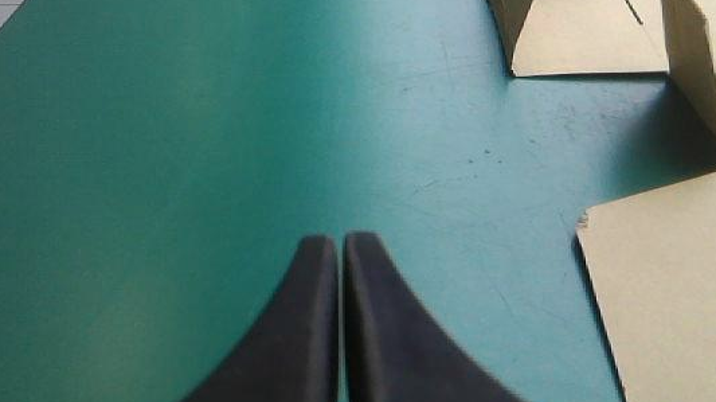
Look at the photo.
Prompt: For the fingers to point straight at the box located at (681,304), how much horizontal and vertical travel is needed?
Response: 16.0 cm to the right / 12.2 cm down.

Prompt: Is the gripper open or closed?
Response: The gripper is closed, or very nearly so.

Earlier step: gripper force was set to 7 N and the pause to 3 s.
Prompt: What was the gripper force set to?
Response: 7 N

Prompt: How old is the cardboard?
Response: I can't tell the cardboard's age from a photo.

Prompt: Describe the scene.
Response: A dark green, slightly scuffed surface fills most of the view, with light reflecting off it. Tan cardboard pieces or flaps lie along the right side and at the top right. Two dark gripper fingers reach in from the bottom centre.

